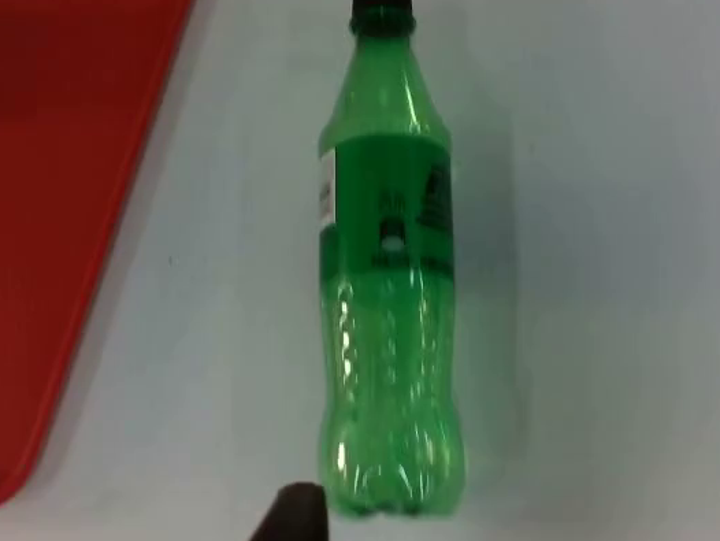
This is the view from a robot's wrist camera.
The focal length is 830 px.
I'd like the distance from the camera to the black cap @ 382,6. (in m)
Around 0.401 meters

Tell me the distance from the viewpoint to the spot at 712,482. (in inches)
Around 14.3 inches

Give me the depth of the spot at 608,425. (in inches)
Around 14.7 inches

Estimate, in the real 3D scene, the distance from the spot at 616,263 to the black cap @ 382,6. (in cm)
Around 16.4 centimeters

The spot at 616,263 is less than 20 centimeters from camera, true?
No

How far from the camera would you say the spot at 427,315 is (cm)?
Around 34.4 centimeters

